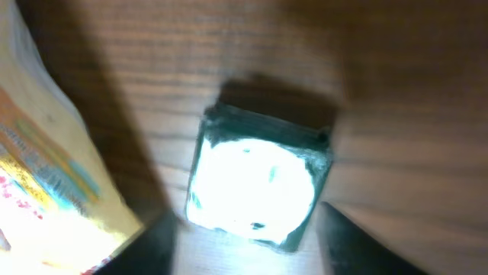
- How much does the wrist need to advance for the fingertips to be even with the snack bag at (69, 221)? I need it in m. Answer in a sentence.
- Along where the gripper points, the separation between its tips and the snack bag at (69, 221) is 0.017 m.
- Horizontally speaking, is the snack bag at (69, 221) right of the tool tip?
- no
